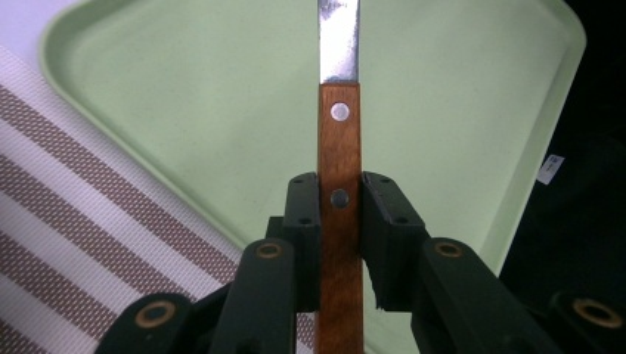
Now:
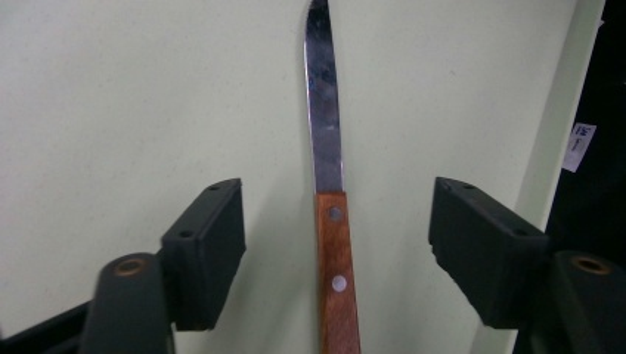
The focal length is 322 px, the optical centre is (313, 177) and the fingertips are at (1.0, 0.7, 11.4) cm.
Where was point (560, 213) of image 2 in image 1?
[535, 210]
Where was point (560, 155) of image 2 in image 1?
[536, 169]
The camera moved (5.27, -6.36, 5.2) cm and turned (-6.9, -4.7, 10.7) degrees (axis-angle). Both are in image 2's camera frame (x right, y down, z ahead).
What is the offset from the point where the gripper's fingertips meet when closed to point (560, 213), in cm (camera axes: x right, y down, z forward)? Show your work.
In image 1: (535, 210)
Lens distortion: small
Without the rotation = (535, 210) rotated by (6.9, 4.7, -10.7) degrees = (576, 125)
Shift in y = 125 - 213 = -88 px
Pixels from centre = 125 - 177 = -52 px
Depth = (focal length * move down - pixels from centre * move ahead) / shift = (322 * (-6.36) - (-52) * 5.2) / (-88) = (-2047.92 - (-270.4)) / (-88) = -1777.52 / (-88) = 20.2 cm
Right of the camera ~ 15.7 cm
Down from the camera ~ 2.3 cm
From the fingertips = (right, down, depth) - fingertips = (15.7, 2.3, 20.2) - (1.0, 0.7, 11.4) = (14.7, 1.6, 8.8) cm
Between the fingers? no
